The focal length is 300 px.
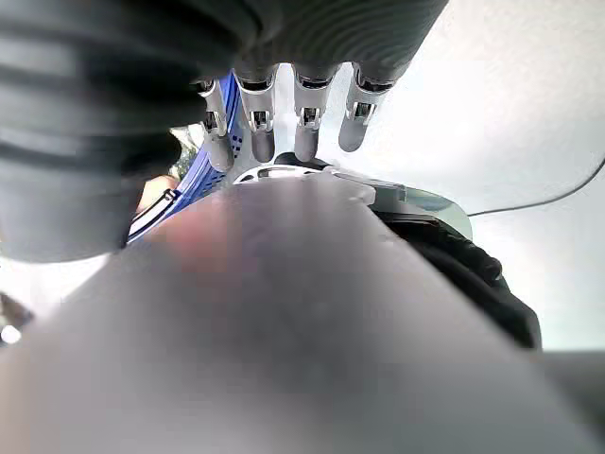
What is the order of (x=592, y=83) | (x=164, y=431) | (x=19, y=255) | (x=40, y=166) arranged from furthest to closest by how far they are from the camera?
(x=592, y=83)
(x=19, y=255)
(x=40, y=166)
(x=164, y=431)

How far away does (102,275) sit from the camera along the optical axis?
0.198ft

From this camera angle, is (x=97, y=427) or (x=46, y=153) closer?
(x=97, y=427)

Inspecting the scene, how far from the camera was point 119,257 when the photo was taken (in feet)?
0.23

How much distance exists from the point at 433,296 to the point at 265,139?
111 millimetres

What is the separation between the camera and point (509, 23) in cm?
58.5

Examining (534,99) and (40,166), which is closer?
(40,166)

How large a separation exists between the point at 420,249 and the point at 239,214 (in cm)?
9.2

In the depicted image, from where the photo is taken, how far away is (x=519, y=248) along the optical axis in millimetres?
622

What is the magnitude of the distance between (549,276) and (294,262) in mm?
764

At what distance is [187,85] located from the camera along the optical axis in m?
0.06

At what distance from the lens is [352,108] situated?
0.15 metres

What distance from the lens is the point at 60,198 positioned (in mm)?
81

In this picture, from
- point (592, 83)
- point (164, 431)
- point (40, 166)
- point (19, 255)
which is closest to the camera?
point (164, 431)

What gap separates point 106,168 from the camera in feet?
0.23

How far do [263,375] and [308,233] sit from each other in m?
0.05

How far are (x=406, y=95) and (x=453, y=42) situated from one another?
0.13 metres

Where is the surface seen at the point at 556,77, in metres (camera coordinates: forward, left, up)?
(0.573, -0.518, 0.317)

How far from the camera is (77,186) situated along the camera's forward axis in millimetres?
69

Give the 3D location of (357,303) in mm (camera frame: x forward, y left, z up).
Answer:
(63, -15, -13)

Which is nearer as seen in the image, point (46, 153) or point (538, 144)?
point (46, 153)

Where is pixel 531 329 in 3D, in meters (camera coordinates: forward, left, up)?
(0.075, -0.061, -0.022)

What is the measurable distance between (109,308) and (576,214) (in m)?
0.80
